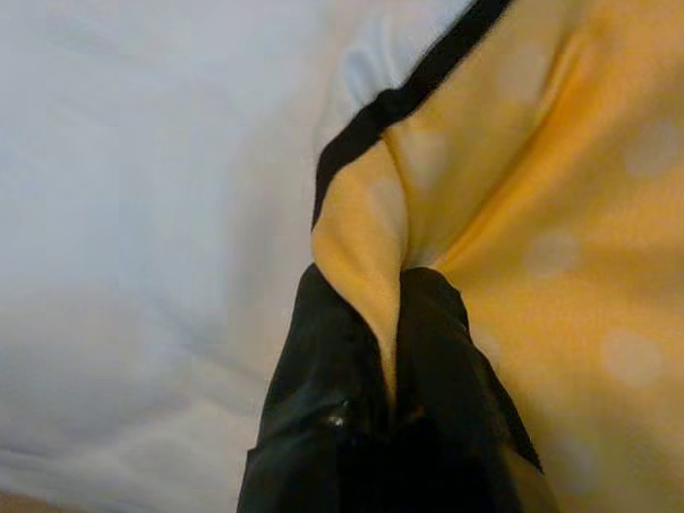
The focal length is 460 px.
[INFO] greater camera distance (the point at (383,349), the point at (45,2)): The point at (45,2).
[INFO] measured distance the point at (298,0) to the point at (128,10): 6.5 cm.
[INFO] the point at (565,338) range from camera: 8.8 cm.
